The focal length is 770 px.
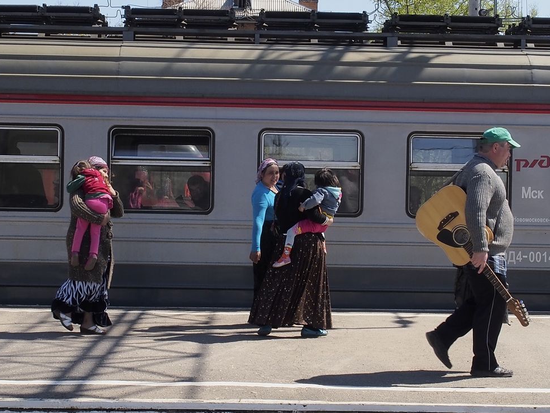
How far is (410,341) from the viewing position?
24.4ft

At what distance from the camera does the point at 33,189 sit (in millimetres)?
8689

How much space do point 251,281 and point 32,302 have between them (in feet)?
8.09

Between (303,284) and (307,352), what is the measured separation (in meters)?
0.79

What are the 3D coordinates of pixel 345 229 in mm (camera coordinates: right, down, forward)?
(796, 261, 8726)

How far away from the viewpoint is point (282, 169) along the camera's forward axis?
8367 millimetres

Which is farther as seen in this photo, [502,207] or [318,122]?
[318,122]

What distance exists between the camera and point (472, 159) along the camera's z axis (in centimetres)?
598

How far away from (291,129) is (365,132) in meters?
0.84

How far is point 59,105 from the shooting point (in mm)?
8673

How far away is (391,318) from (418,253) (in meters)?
0.82

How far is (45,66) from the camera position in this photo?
871 cm

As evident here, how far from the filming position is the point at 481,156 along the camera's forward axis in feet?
19.7

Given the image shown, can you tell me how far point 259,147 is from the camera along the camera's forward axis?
28.6ft

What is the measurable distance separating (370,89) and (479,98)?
1240 millimetres

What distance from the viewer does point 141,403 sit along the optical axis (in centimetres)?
506

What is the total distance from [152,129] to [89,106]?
76 centimetres

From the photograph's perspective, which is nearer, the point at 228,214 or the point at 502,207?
the point at 502,207

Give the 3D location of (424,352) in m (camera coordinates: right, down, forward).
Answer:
(1.35, 1.32, 6.98)

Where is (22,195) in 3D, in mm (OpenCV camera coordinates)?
(-2849, -121, 8696)

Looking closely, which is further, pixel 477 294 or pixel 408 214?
pixel 408 214
